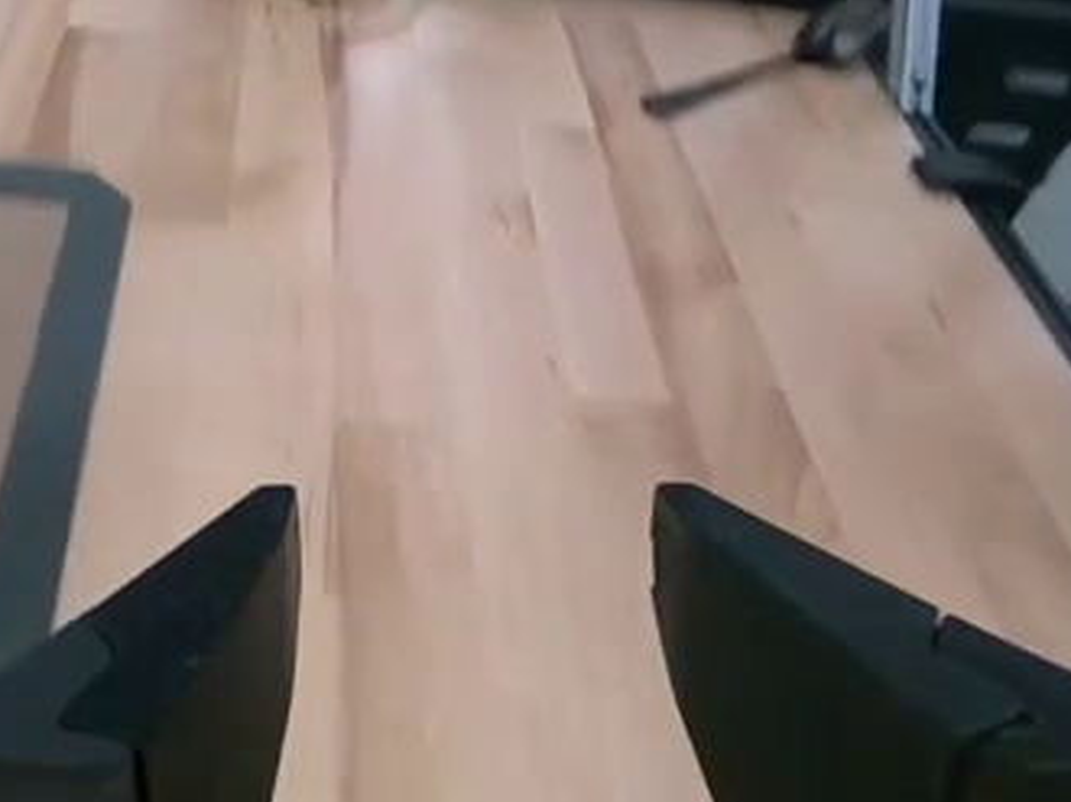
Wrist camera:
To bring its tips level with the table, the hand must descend 205 mm.
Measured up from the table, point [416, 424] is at 0 mm.
